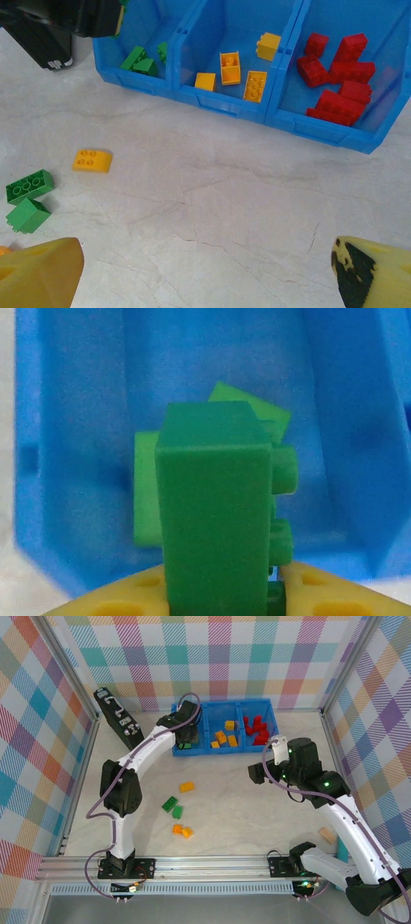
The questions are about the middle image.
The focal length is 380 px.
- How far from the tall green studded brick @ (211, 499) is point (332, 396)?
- Approximately 0.165 m
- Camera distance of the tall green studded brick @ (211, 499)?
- Approximately 0.061 m
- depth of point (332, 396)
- Approximately 0.204 m
